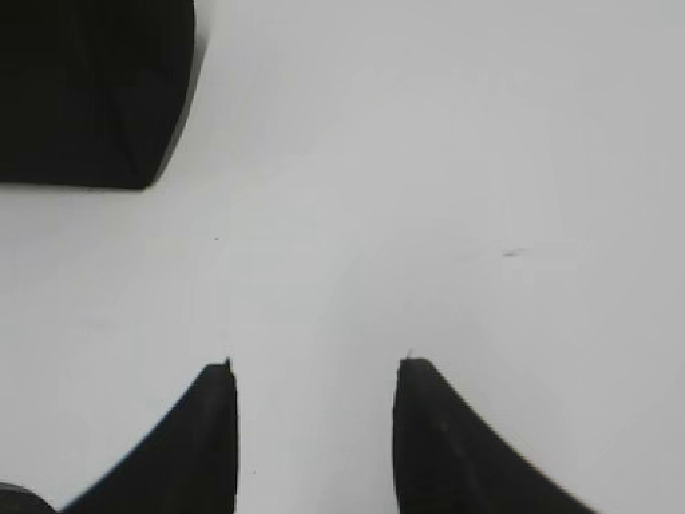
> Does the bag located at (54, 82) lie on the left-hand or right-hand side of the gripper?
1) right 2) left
2)
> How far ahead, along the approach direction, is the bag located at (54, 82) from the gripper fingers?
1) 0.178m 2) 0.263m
2)
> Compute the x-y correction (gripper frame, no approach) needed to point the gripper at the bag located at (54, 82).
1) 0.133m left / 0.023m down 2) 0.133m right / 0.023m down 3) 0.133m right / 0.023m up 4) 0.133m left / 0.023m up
4)
